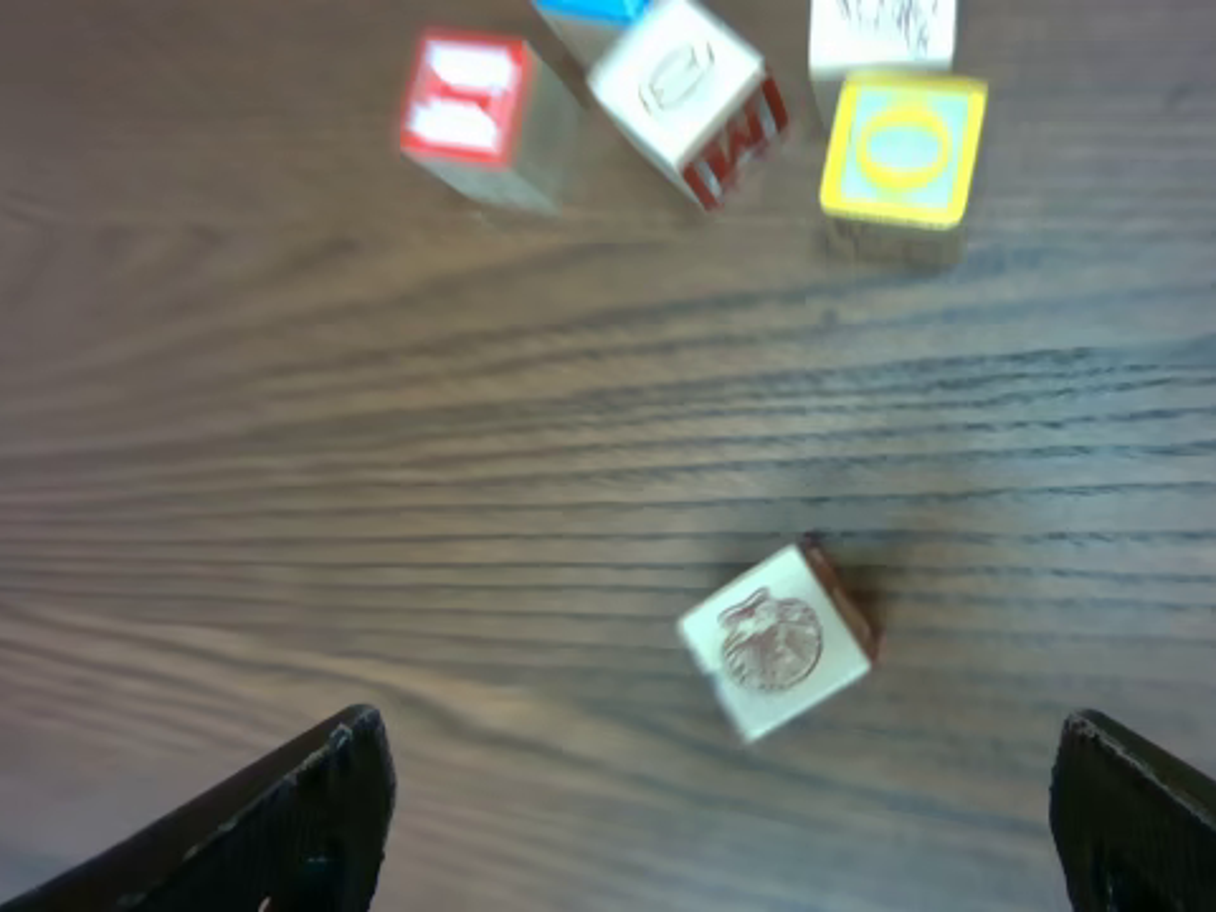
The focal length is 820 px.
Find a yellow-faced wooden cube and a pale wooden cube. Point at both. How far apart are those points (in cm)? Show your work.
Yellow-faced wooden cube: pixel (908, 127), depth ≈ 16.8 cm
Pale wooden cube: pixel (779, 637), depth ≈ 16.6 cm
Gap across the image ≈ 10.7 cm
Depth gap = 16.8 − 16.6 = 0.2 cm
Distance = √(gap across the image² + depth gap²) = √(10.7² + 0.2²) = 10.7 cm
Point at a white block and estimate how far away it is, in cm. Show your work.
Location: (918, 46)
Edges: (811, 63), (951, 63)
Apparent size = 951 − 811 = 140 px
True size ≈ 2.9 cm
Distance = focal length × true size ÷ apparent size = 820 × 2.9 ÷ 140 = 17.0 cm
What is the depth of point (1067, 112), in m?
0.190
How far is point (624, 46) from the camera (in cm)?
18.5
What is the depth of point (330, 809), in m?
0.081
